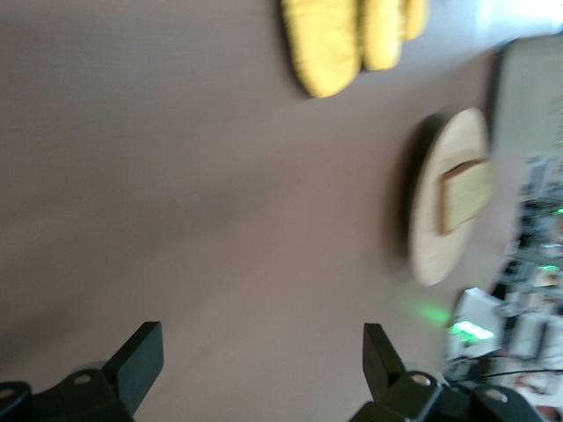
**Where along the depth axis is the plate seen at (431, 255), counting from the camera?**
approx. 61.2 centimetres

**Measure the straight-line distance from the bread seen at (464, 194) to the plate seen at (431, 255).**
approx. 12.4 centimetres

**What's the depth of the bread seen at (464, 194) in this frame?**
approx. 60.8 centimetres

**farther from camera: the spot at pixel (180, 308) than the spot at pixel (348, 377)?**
no

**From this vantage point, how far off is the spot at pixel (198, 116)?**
approx. 24.2 centimetres

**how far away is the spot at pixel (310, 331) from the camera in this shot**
approx. 41.1 centimetres

